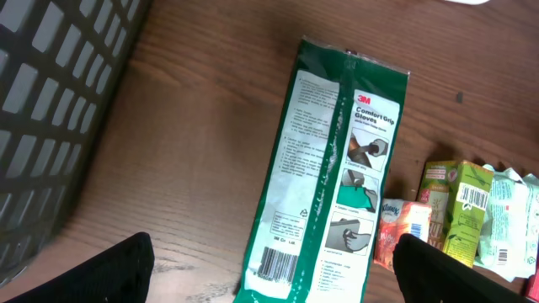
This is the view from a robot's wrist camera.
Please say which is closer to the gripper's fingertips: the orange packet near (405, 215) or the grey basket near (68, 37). The grey basket
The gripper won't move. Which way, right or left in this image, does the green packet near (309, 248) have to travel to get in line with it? Left
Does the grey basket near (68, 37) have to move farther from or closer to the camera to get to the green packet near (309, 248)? Farther
